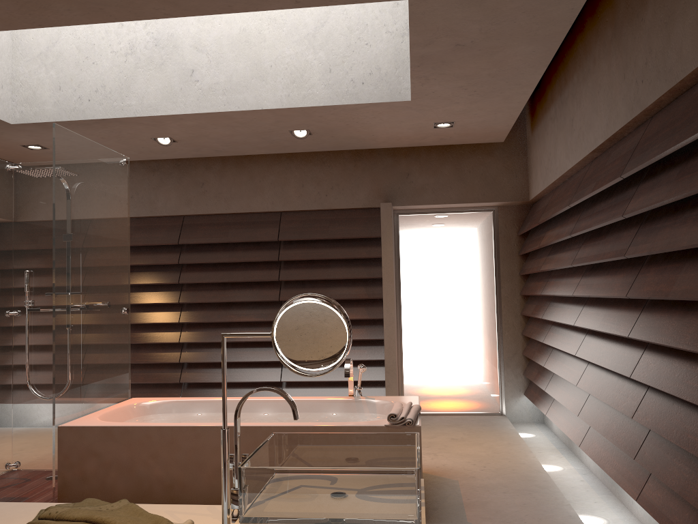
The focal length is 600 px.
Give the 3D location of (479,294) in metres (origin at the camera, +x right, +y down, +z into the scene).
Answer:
(1.26, 0.31, 5.85)

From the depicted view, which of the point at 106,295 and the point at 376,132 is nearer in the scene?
the point at 106,295

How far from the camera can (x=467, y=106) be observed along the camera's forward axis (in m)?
4.30

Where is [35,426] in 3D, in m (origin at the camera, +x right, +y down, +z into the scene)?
(-2.22, 1.16, 4.29)

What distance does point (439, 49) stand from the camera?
3.27 m

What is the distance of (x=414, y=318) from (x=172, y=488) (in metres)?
3.16

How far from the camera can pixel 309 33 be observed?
13.9 ft

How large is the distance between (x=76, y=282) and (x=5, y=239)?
1117mm

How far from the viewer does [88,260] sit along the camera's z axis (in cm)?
375

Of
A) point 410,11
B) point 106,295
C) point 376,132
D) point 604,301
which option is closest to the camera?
point 410,11

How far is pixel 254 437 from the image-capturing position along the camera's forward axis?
3.22m

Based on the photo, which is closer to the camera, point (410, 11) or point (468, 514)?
point (410, 11)

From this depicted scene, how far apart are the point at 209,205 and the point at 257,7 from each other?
10.9 ft

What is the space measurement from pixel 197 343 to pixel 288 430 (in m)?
2.89

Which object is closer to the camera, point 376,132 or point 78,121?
point 78,121

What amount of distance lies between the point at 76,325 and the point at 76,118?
1.68 m

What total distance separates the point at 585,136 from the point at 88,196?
3.09 m

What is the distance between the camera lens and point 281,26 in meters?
4.27

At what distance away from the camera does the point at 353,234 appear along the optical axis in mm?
5658

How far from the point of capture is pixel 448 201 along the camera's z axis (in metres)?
5.64

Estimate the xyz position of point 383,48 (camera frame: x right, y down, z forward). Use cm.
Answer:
(24, -148, 418)

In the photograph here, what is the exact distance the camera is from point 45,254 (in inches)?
171

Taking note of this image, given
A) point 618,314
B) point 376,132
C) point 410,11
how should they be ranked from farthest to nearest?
1. point 376,132
2. point 618,314
3. point 410,11
